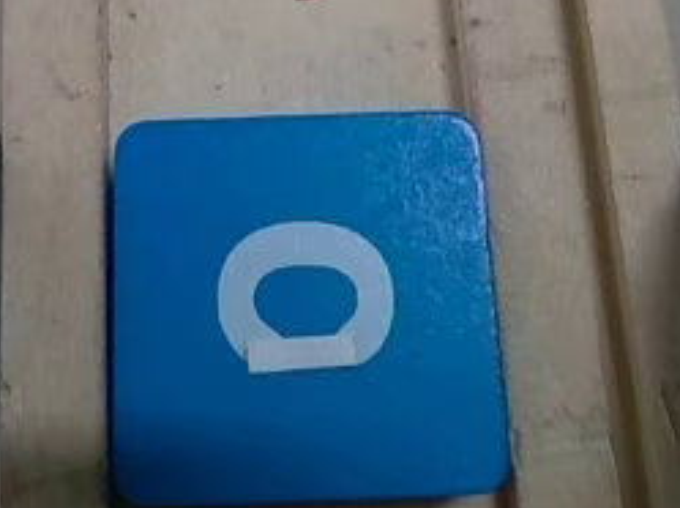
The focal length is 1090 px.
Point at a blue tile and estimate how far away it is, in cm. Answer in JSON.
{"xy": [307, 353], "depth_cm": 8.8}
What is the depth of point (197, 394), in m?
0.09
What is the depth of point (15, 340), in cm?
9.4
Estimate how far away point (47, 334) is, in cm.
9.4
